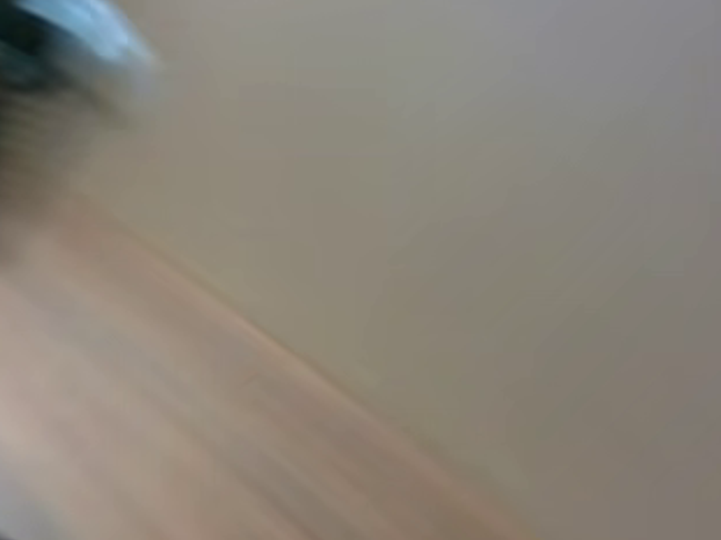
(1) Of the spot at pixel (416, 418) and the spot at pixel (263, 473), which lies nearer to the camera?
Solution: the spot at pixel (263, 473)
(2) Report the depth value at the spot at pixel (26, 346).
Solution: 51.9 centimeters
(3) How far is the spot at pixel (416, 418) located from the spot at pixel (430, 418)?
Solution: 1.4 centimeters
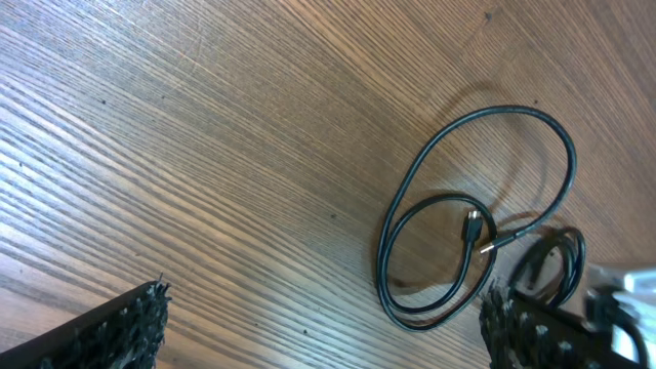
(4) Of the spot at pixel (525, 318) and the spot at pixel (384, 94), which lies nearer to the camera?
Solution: the spot at pixel (525, 318)
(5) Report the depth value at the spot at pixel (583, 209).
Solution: 32.5 centimeters
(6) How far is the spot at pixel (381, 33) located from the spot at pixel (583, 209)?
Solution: 27.1 centimeters
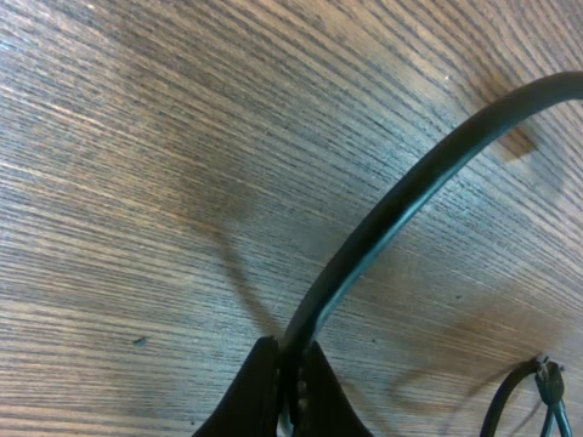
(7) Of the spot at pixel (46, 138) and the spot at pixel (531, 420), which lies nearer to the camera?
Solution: the spot at pixel (46, 138)
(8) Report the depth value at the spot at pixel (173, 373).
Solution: 12.5 centimeters
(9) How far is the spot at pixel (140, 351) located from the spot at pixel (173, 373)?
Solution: 1.5 centimeters
